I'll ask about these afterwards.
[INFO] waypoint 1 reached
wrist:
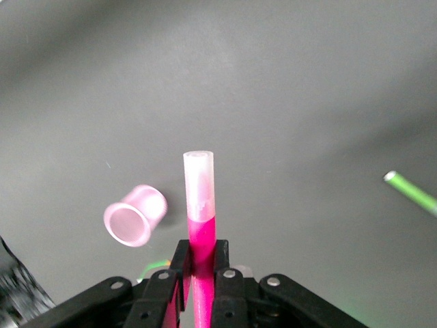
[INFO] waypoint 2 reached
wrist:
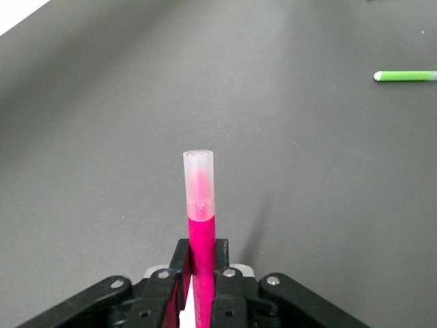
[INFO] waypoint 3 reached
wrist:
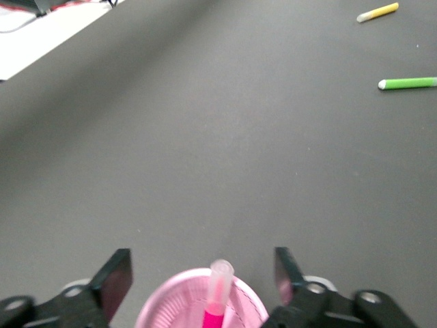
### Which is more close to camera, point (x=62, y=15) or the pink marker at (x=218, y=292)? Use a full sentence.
Of point (x=62, y=15) and the pink marker at (x=218, y=292), the camera is closer to the pink marker at (x=218, y=292).

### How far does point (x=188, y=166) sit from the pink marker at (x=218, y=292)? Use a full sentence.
The pink marker at (x=218, y=292) and point (x=188, y=166) are 20 cm apart.

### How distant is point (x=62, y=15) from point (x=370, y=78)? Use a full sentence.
Point (x=62, y=15) lies at a distance from point (x=370, y=78) of about 67 cm.

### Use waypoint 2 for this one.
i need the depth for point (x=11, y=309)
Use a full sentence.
Measured from the camera, point (x=11, y=309) is 27 cm away.

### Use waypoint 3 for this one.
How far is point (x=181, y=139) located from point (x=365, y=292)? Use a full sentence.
Taking depth into account, point (x=181, y=139) and point (x=365, y=292) are 32 cm apart.

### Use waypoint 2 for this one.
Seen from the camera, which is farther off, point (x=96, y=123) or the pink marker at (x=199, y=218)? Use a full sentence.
Of point (x=96, y=123) and the pink marker at (x=199, y=218), the one with the larger depth is point (x=96, y=123).

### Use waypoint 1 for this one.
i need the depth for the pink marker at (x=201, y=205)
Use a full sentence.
The picture puts the pink marker at (x=201, y=205) at a depth of 14 cm.

